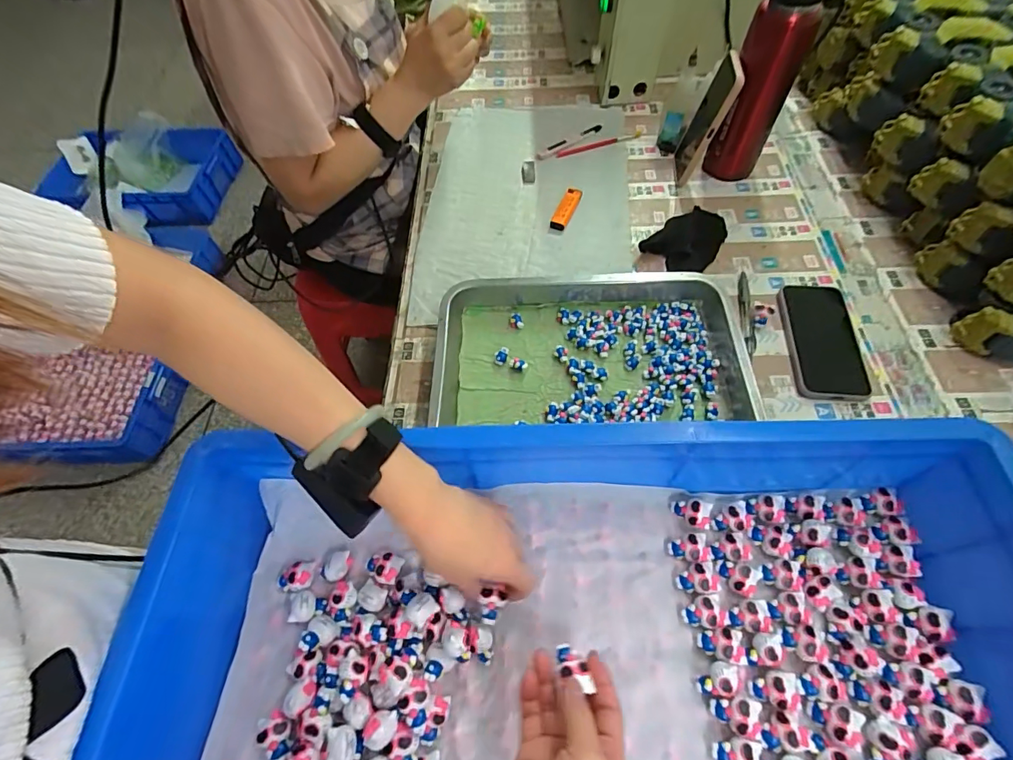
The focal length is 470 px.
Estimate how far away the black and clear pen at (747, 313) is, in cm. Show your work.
Edge pixels: (740, 272), (752, 356)
Real span across the view ≈ 10.7 cm
Span in pixels = √((752 - 740)² + (356 - 272)²) = 85 px
Distance from the camera = focal length · real span / span in pixels = 470 · 10.7 / 85 = 59.2 cm
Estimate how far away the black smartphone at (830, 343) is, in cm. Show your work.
Edge pixels: (811, 286), (836, 400)
Real span across the view ≈ 14.4 cm
Span in pixels = √((836 - 811)² + (400 - 286)²) = 117 px
Distance from the camera = focal length · real span / span in pixels = 470 · 14.4 / 117 = 57.8 cm
